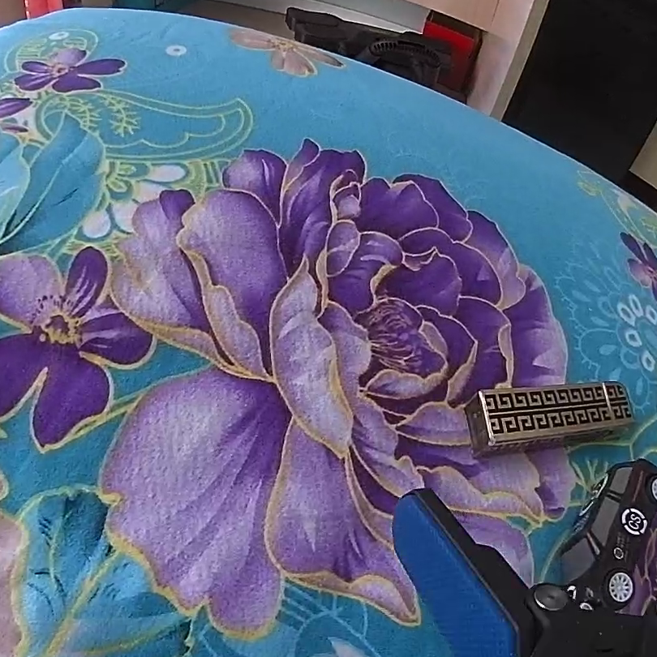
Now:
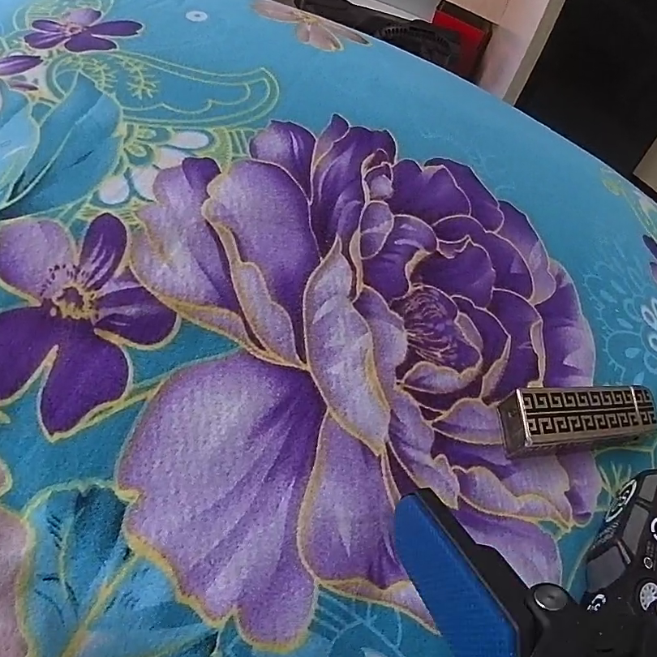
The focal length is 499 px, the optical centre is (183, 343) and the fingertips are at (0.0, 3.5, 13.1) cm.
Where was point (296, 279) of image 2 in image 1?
[264, 299]
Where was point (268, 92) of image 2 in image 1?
[242, 122]
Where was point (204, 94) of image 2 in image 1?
[182, 128]
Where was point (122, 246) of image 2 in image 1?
[104, 277]
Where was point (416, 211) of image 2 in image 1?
[383, 227]
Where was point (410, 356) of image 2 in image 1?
[374, 365]
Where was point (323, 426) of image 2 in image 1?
[288, 432]
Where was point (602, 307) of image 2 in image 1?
[575, 307]
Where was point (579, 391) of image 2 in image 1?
[546, 390]
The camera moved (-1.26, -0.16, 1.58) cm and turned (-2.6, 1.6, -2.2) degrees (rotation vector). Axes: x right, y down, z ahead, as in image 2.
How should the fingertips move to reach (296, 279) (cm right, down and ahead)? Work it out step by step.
In image 1: (264, 299)
Lens distortion: small
With the camera's turn undone = (264, 299) rotated by (2.6, -1.6, 2.2) degrees = (252, 279)
Shift in x = 252 - 296 = -44 px
Pixels from centre = 252 - 183 = 69 px
Depth = (focal length × move right - pixels from centre × move ahead) / shift = (499 × (-1.26) - 69 × 1.58) / (-44) = (-628.74 - 109.02) / (-44) = -737.76 / (-44) = 16.8 cm
Right of the camera = (x - centre x) × depth / focal length = (296 - 183) × 16.8 / 499 = 3.8 cm
Down from the camera = (y - centre y) × depth / focal length = (279 - 343) × 16.8 / 499 = -2.2 cm
Offset = (right, down, depth) - fingertips = (3.8, -2.2, 16.8) - (0.0, 3.5, 13.1) = (3.8, -5.7, 3.7) cm
Would the fingertips close on that exact spot? no
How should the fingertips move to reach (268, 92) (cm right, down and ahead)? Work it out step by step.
In image 1: (242, 122)
Lens distortion: too large to triangulate
Depth ≈ 21.7 cm
Right of the camera ≈ 4.1 cm
Down from the camera ≈ -12.1 cm
Offset = (right, down, depth) - fingertips = (4.1, -12.1, 21.7) - (0.0, 3.5, 13.1) = (4.1, -15.6, 8.6) cm
Would the fingertips close on that exact spot? no
